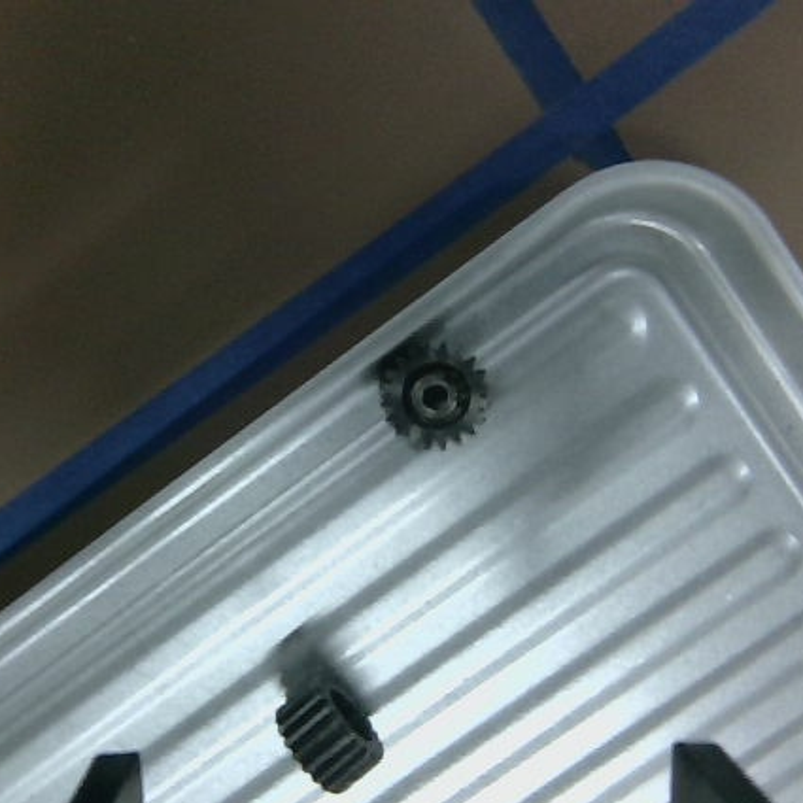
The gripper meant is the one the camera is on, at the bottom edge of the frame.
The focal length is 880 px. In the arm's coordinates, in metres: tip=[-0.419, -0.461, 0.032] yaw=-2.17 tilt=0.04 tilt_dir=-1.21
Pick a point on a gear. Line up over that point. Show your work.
Gear: pixel (431, 388)
Where the gripper would land: (388, 710)
Offset right in the image: about 0.009 m
Offset up in the image: about 0.069 m
Image right, in the arm's axes = (cos(yaw), sin(yaw)) = (cos(-2.17), sin(-2.17)) = (-0.564, -0.826)
Image up, in the arm's axes = (-sin(yaw), cos(yaw)) = (0.826, -0.564)
Move = offset right * image right + offset up * image up = 0.009 * (-0.564, -0.826) + 0.069 * (0.826, -0.564) = (0.052, -0.046) m
Target = tip + move = (-0.419, -0.461) + (0.052, -0.046) = (-0.367, -0.507) m
Length of the move = sqrt(0.052^2 + (-0.046)^2) = 0.069 m
Already lined up (within 0.02 m)? 0.069 >= 0.02, so no
